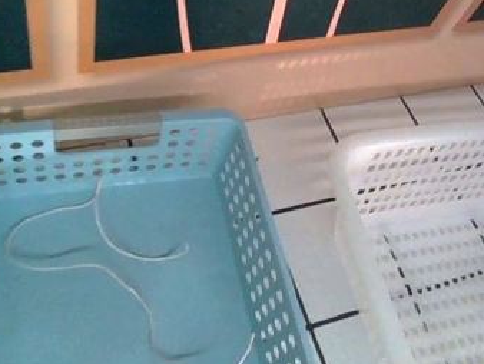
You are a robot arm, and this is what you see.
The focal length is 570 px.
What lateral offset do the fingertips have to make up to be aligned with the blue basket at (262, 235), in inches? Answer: right 0.8
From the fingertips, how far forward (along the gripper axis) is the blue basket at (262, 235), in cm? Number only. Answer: 25.6
